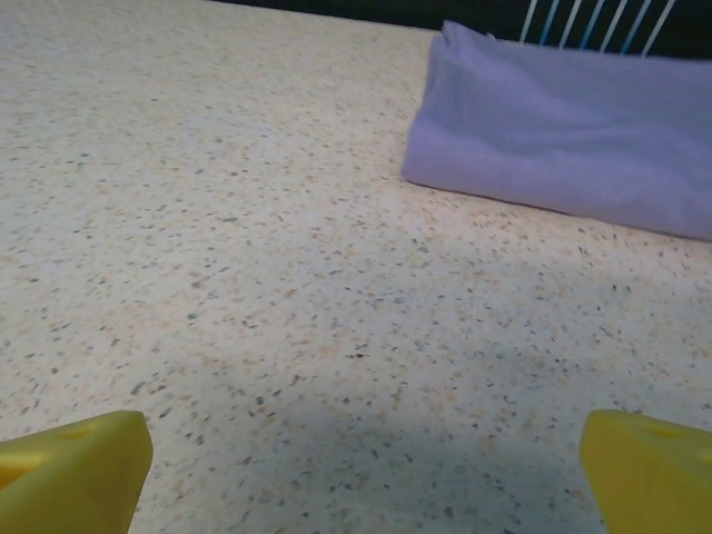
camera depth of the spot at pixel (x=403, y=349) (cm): 18
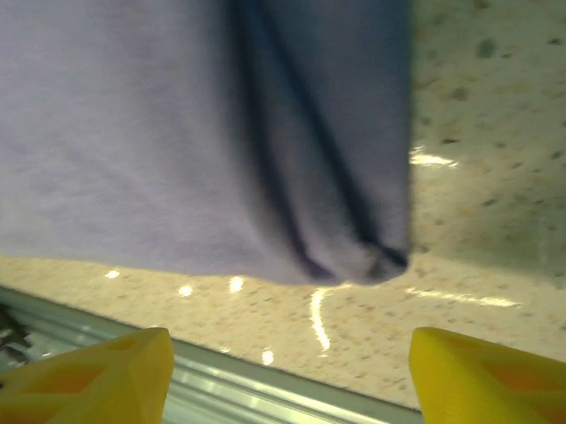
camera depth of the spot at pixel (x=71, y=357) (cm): 7
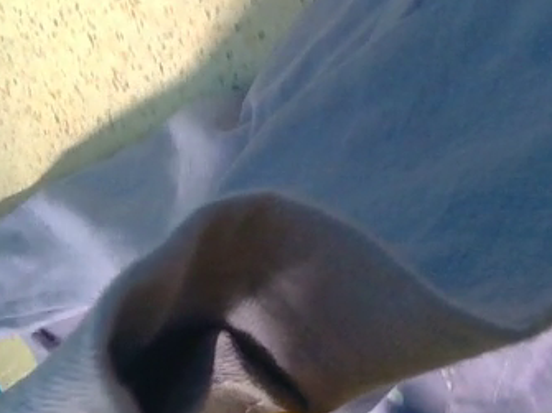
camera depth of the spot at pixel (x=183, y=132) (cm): 27
